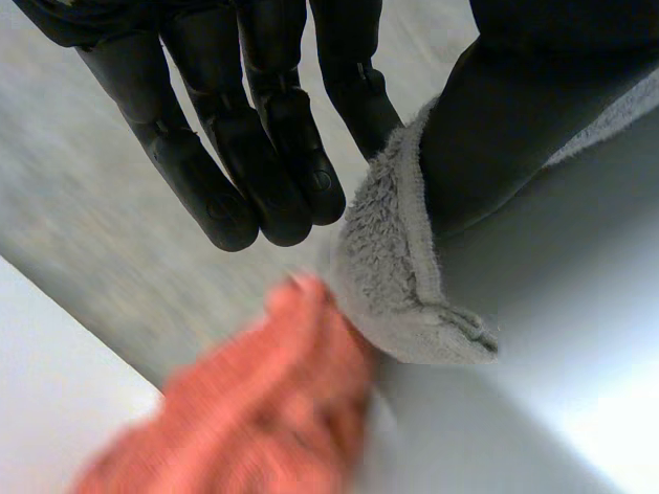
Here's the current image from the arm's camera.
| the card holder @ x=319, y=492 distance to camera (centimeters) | No card holder in view. |
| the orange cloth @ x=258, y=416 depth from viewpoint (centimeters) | 21.5 |
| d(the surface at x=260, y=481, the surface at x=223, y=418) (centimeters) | 3.8 |
